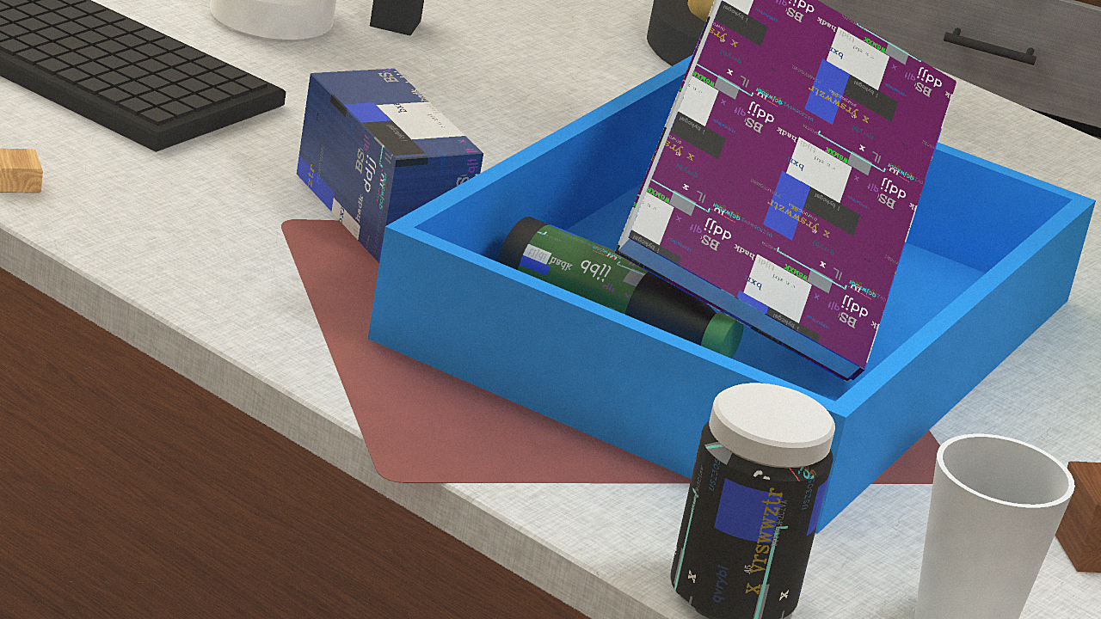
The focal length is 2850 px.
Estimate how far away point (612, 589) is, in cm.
150.4
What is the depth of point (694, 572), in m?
1.48
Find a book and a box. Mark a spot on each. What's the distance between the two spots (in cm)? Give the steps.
Book: pixel (790, 175), depth ≈ 174.3 cm
Box: pixel (378, 150), depth ≈ 176.8 cm
Difference in the image plane ≈ 25.4 cm
Depth difference = 176.8 - 174.3 = 2.5 cm
Distance = √(difference in the image plane² + depth difference²) = √(25.4² + 2.5²) = 25.5 cm
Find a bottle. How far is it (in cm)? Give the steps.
Location: (616, 284)
Edge pixels: (508, 236), (742, 333)
Apparent size = √((742 - 508)² + (333 - 236)²) = 253 px
Real size ≈ 15.6 cm
Depth = focal length × real size / apparent size = 2850 × 15.6 / 253 = 175.7 cm
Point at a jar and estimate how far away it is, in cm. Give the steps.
Location: (753, 503)
Edge pixels: (689, 490), (818, 518)
Apparent size = √((818 - 689)² + (518 - 490)²) = 132 px
Real size ≈ 6.7 cm
Depth = focal length × real size / apparent size = 2850 × 6.7 / 132 = 144.7 cm
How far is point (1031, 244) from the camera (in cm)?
179.0
